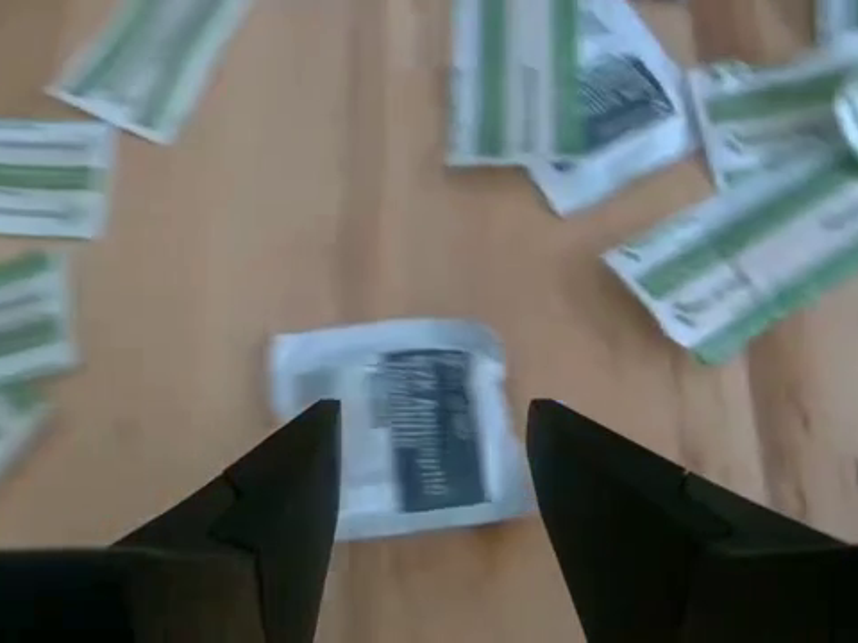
Prompt: Estimate how far the green-and-white strip packet at (136,79) sits to the left or right of the gripper tips. Measure in inches.
Response: left 3.2 inches

Prompt: Forward distance along the gripper's axis, fingertips to the green-and-white strip packet at (136,79) in inches?
Response: 3.1 inches

